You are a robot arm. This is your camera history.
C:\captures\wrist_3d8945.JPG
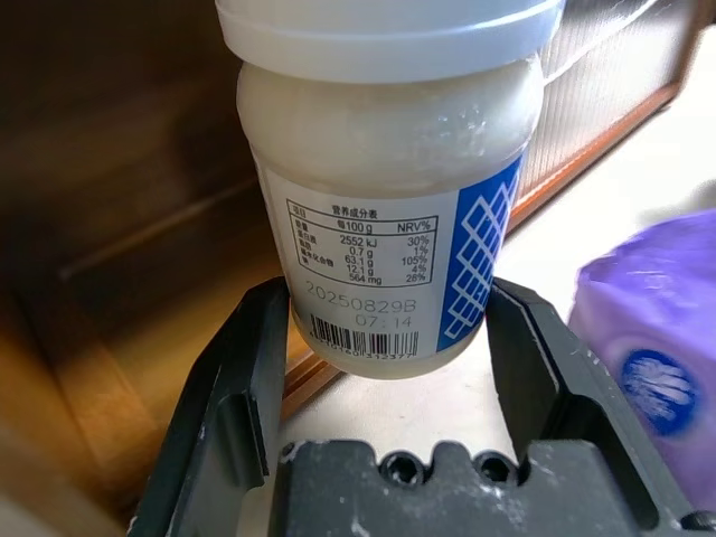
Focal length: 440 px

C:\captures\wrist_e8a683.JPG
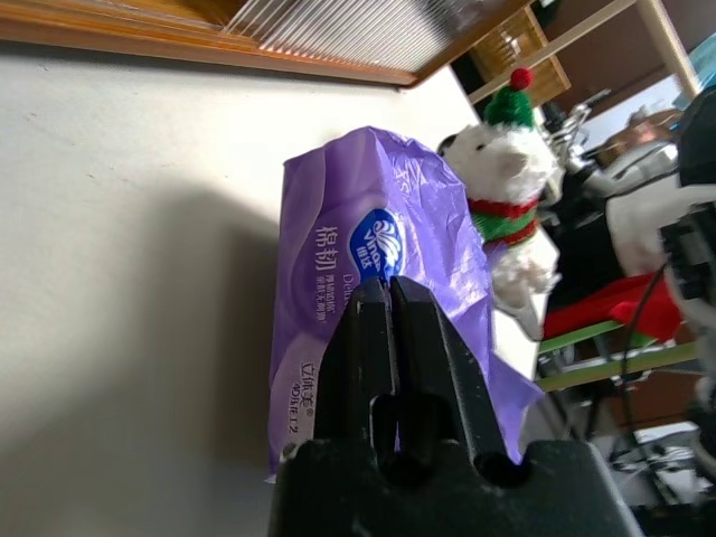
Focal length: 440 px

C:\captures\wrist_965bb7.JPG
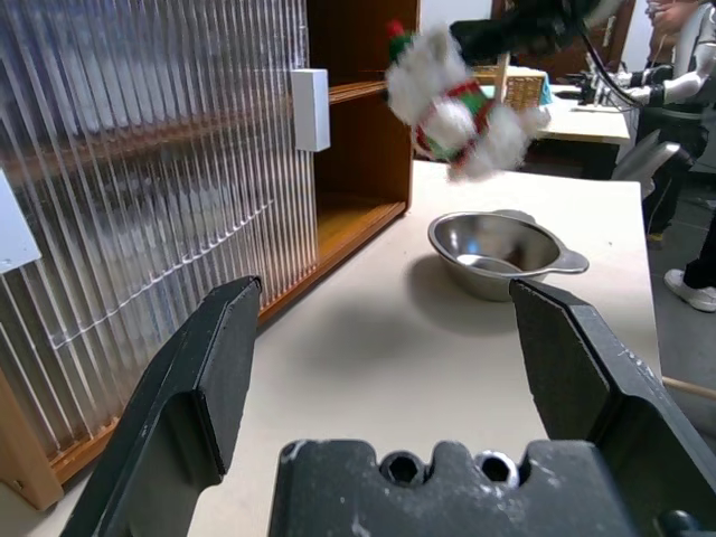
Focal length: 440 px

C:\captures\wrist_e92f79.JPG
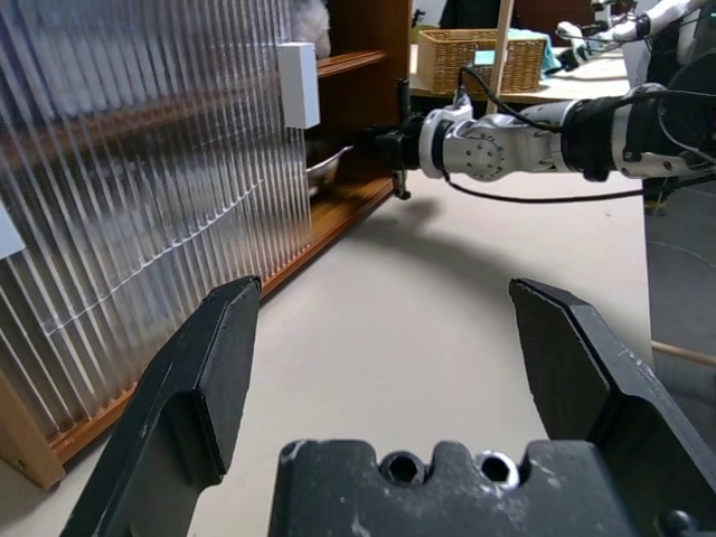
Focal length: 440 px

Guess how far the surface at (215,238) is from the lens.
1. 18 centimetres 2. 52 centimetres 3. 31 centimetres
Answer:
3
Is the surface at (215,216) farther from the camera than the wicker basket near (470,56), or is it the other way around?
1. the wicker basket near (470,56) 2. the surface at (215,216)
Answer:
1
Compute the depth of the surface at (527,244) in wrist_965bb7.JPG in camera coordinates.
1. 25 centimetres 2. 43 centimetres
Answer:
2
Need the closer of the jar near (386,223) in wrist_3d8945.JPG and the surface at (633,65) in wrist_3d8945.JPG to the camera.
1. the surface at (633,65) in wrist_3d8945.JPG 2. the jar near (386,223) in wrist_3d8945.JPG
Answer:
2
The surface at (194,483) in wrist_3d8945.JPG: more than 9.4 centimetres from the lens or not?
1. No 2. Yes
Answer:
1
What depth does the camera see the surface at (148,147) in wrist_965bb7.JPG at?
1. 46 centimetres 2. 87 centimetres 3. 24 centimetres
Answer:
3
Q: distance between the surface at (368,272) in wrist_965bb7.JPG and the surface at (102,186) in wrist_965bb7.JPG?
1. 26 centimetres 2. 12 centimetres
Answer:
1
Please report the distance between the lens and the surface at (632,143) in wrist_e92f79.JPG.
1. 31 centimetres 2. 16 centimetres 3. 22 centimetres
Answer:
1
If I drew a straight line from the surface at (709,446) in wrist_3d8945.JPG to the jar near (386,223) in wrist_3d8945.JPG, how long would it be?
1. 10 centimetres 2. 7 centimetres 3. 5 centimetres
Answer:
1
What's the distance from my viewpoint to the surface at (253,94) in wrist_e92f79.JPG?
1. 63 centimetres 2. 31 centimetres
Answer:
2
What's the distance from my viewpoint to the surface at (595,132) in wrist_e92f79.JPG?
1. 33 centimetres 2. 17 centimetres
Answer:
1
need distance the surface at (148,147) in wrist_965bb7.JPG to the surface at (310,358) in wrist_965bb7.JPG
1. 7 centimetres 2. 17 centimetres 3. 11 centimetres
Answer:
2
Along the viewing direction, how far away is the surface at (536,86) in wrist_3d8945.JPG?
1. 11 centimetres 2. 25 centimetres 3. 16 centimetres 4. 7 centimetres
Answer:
4
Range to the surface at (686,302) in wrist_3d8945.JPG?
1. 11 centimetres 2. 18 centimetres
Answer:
1
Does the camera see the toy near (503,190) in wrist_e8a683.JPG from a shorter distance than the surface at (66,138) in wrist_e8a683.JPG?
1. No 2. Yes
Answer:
1
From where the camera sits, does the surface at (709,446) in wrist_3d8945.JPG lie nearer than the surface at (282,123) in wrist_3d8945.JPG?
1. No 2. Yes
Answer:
1
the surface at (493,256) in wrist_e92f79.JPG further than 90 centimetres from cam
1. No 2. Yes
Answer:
1
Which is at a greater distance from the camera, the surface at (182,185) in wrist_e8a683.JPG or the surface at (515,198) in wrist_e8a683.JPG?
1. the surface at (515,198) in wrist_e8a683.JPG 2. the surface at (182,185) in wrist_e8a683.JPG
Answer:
1
